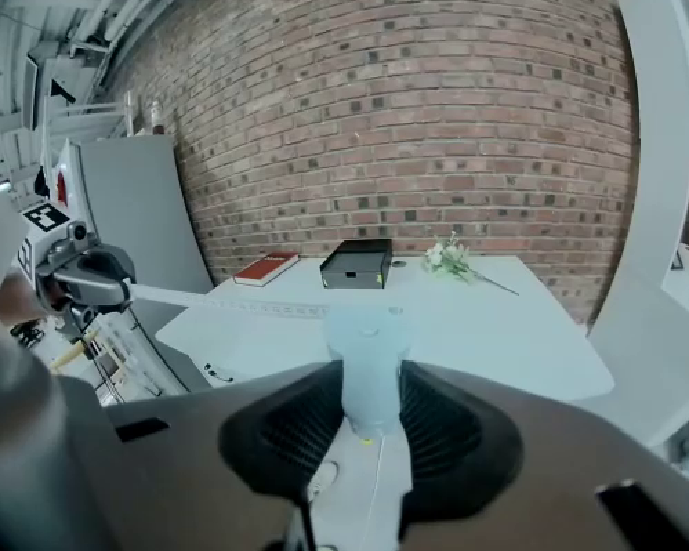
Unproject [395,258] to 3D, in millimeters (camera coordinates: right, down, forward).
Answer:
(203, -66, 811)

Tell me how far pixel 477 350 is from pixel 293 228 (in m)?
0.837

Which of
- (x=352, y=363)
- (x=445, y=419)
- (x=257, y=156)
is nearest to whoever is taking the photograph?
(x=445, y=419)

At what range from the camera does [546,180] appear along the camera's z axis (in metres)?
0.486

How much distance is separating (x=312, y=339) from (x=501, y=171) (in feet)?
2.608

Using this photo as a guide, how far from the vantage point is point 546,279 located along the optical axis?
640 mm

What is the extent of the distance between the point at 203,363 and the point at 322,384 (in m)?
0.541

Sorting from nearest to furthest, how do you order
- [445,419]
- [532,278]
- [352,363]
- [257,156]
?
[445,419]
[352,363]
[532,278]
[257,156]

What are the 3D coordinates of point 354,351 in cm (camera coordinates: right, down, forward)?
(0.5, 4.5, 12.1)

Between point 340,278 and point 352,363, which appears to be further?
point 340,278

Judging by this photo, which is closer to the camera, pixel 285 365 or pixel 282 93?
pixel 285 365

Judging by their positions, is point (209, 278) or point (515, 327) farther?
point (209, 278)

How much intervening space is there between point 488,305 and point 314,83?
0.943 meters

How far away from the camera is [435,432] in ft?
0.236

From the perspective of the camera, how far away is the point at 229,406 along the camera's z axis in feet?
0.191

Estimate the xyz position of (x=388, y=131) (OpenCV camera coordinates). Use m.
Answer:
(0.139, -0.495, 0.614)

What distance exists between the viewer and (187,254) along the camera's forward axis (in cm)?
104.9

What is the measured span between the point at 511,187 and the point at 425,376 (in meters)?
0.795

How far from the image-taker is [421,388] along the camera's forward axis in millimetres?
85

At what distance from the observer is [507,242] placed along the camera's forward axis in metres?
0.642

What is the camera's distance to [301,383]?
0.083m

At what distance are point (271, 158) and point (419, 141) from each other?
0.599 metres

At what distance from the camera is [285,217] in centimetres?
91.3
